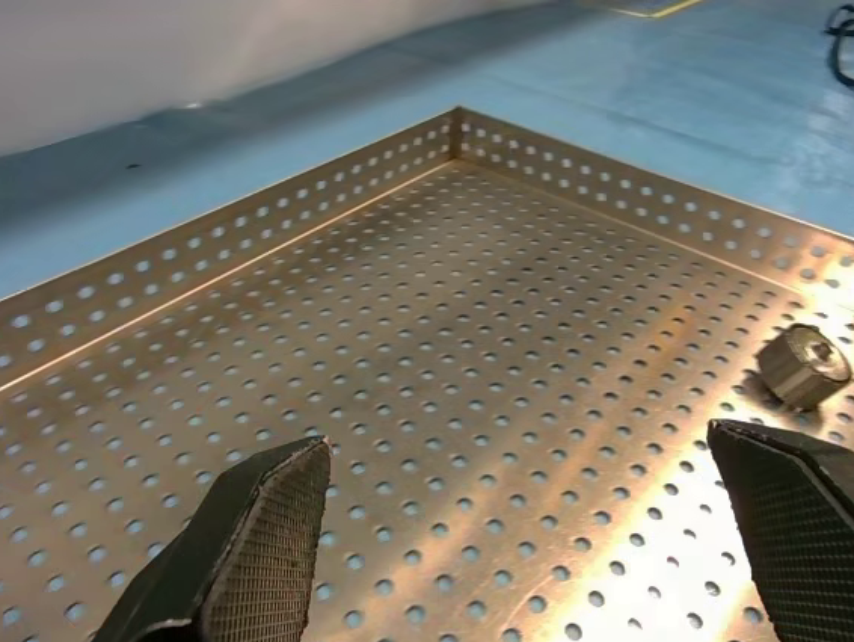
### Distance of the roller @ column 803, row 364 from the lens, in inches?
Roughly 10.7 in.

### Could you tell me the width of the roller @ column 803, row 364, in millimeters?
It measures about 39 mm.

